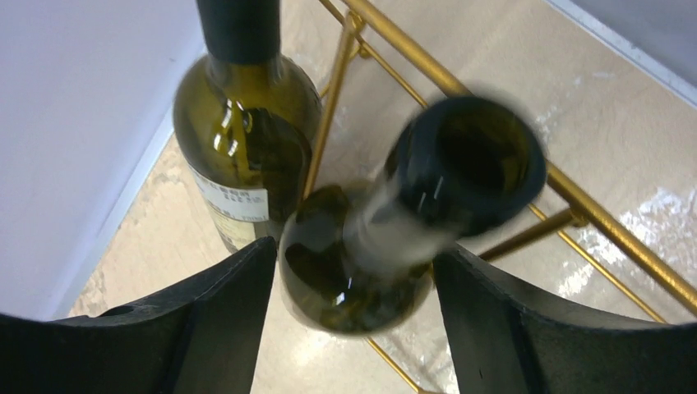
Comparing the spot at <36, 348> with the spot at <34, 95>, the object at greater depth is the spot at <34, 95>.
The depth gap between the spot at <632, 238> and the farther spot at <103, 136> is 11.6 inches.
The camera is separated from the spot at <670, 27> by 9.5 inches.
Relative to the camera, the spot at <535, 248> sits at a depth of 11.3 inches.
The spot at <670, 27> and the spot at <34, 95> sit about 19.4 inches from each other.
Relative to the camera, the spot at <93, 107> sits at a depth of 13.8 inches.
